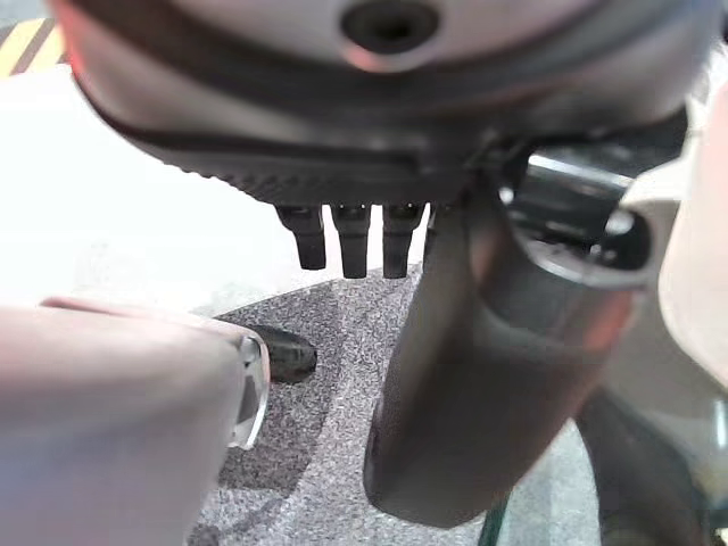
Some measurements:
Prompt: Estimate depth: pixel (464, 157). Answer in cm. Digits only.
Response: 6.0

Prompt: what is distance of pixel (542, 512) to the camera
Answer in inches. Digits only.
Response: 23.2

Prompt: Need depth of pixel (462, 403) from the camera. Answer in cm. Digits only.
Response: 7.6

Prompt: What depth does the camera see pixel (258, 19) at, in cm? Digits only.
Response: 4.3

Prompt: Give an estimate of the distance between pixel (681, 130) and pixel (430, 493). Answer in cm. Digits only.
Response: 10.2

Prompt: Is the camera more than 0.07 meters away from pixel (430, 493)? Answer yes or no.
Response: yes

